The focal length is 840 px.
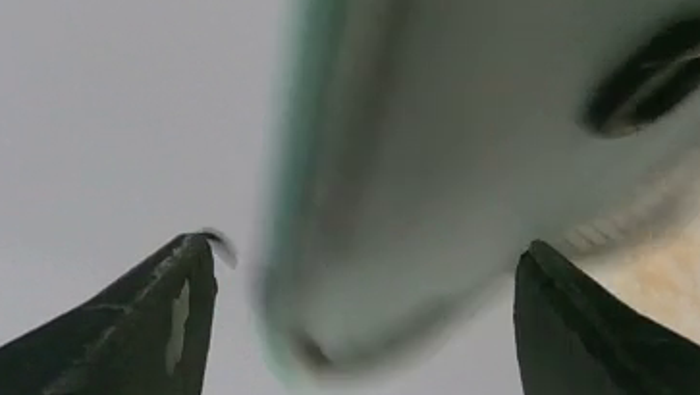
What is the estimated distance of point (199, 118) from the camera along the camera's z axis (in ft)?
1.753

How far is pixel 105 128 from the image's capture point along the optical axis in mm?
513

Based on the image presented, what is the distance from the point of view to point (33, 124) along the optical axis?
496mm

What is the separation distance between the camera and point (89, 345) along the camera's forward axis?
0.094 meters

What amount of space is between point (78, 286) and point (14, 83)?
0.128 meters

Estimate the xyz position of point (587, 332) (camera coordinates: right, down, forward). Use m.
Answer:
(0.029, 0.016, 0.101)

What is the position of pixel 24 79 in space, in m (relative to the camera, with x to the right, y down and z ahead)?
(-0.193, -0.070, 0.491)

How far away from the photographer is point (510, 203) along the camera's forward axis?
6.21 inches

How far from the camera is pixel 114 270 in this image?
52.4 centimetres

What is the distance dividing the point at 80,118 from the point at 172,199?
76 millimetres

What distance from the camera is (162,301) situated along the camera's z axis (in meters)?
0.113

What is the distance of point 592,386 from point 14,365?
6.5cm

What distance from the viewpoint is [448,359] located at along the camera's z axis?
62.6 cm

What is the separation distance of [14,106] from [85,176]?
5.8cm

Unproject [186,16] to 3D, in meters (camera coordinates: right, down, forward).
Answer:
(-0.104, -0.115, 0.525)

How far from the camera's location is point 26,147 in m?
0.496

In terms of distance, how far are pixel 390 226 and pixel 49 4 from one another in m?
0.420
